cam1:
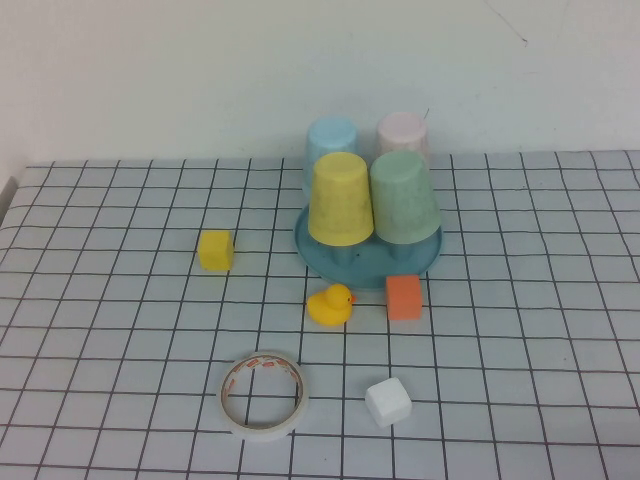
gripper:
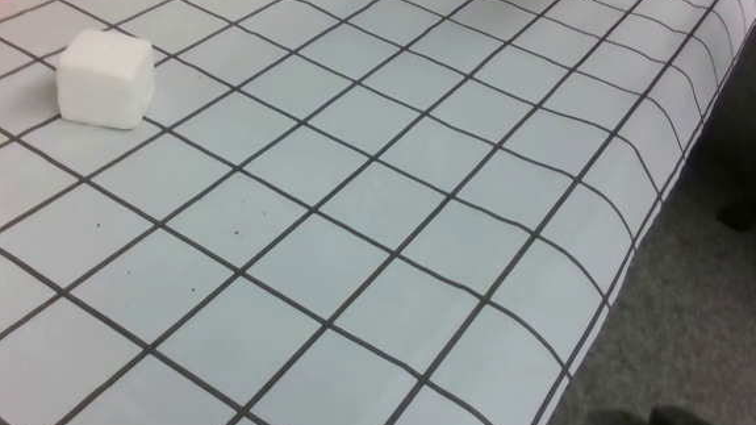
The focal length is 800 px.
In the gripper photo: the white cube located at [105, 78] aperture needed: 5 cm
